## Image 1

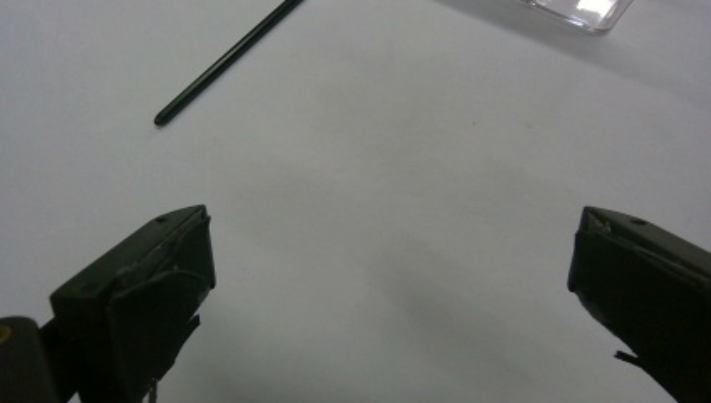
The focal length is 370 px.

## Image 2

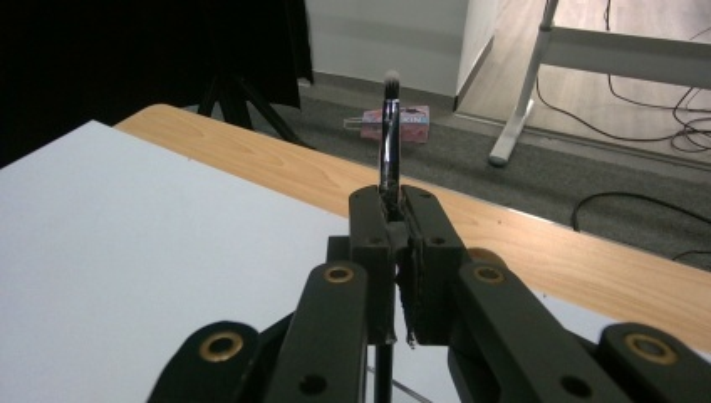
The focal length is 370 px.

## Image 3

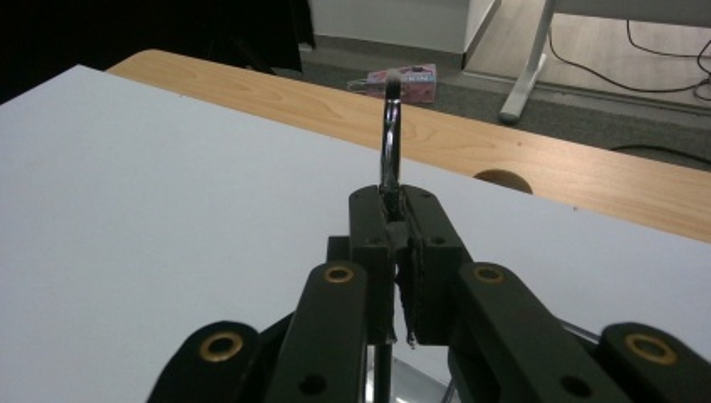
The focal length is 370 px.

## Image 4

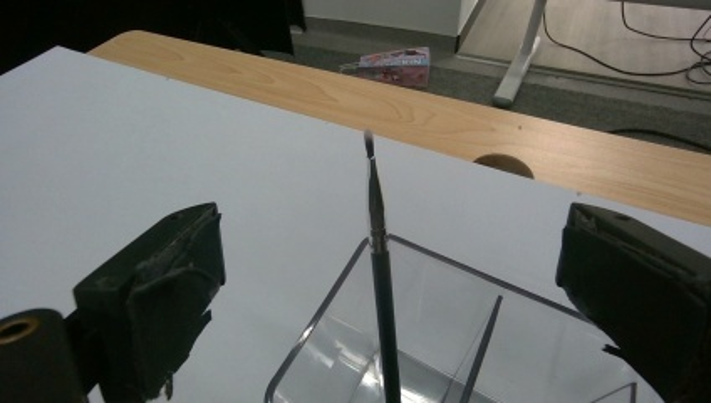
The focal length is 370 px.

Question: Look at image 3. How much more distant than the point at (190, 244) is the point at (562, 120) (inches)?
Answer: Close to 42.0 inches.

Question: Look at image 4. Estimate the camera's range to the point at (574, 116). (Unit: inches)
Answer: Around 50.3 inches.

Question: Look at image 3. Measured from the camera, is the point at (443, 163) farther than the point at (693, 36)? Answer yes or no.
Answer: no

